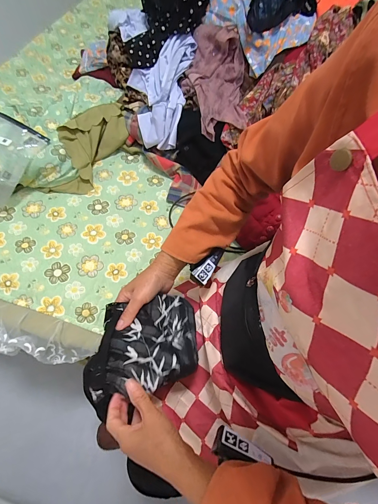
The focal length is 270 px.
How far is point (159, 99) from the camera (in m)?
0.689
